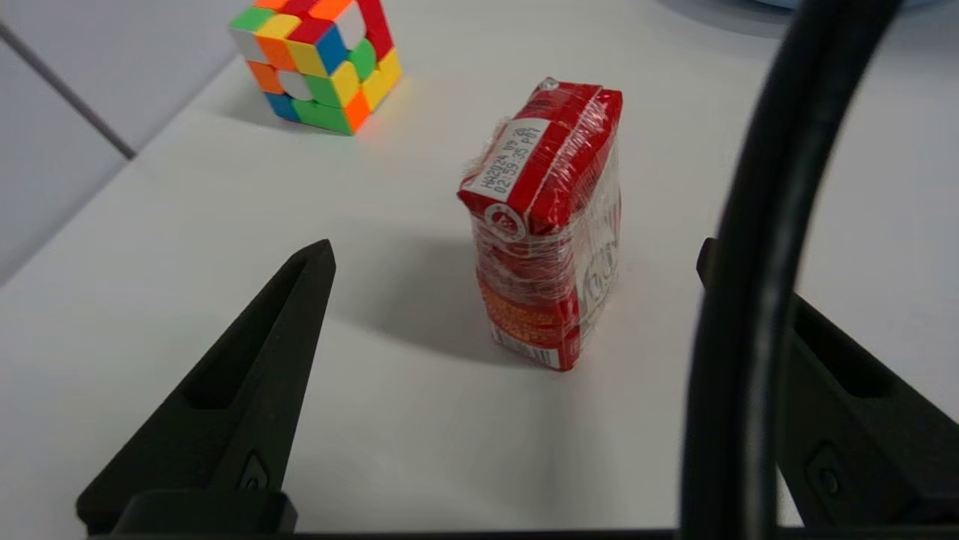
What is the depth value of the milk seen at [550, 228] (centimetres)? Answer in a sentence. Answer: The distance from the camera to the milk seen at [550, 228] is 11.5 centimetres.
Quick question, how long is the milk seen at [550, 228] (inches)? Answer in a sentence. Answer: The true length of the milk seen at [550, 228], not its pixel size, is 3.7 inches.
